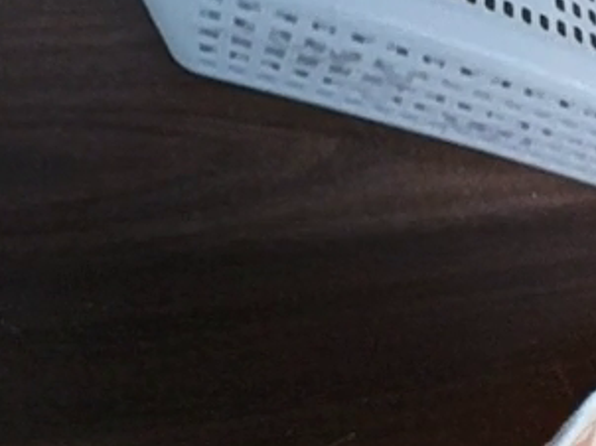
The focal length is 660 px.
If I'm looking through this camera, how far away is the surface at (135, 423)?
198 millimetres
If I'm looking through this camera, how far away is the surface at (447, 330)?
230 millimetres
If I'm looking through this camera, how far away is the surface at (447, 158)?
255 millimetres
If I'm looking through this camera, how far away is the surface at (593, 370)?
235 millimetres
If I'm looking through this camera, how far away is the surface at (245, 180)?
235 millimetres
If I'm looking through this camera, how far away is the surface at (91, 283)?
211 millimetres
